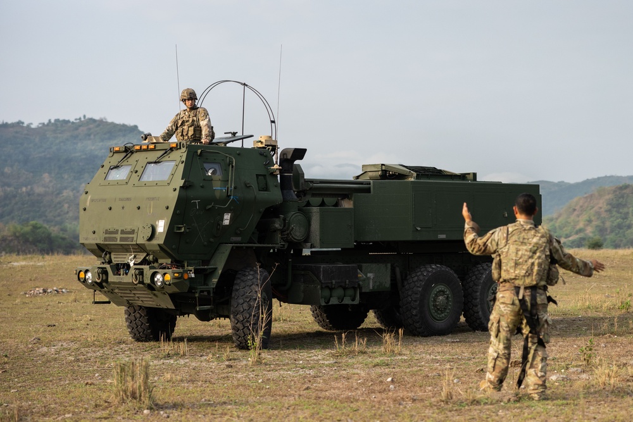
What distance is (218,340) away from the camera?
44.9 feet

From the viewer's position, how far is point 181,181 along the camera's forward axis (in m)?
11.9

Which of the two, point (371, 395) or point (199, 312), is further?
point (199, 312)

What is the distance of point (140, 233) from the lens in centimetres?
1207

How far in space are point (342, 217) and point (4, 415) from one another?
6524mm

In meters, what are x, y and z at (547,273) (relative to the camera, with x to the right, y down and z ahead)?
(2.14, 0.58, 8.24)

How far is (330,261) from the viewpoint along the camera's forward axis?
13977 mm

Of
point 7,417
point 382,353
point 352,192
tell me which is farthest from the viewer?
point 352,192

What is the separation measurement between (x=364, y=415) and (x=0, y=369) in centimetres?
529

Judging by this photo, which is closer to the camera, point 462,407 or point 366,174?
point 462,407

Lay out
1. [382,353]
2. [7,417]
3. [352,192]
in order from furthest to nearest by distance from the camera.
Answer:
[352,192] → [382,353] → [7,417]

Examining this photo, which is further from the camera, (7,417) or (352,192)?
(352,192)

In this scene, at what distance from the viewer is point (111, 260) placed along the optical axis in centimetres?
1281

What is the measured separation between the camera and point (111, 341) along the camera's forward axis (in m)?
13.6

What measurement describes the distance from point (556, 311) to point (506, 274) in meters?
9.36

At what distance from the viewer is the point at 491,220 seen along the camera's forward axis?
14898 mm

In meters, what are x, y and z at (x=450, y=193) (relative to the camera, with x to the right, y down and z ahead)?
(2.16, -0.28, 14.40)

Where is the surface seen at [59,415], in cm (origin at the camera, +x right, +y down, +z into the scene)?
(-236, 188, 819)

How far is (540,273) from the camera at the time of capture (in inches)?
319

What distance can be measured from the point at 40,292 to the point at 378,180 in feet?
40.7

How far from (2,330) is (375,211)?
265 inches

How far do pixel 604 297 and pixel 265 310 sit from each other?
9834mm

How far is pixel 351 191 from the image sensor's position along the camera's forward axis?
14.2 metres
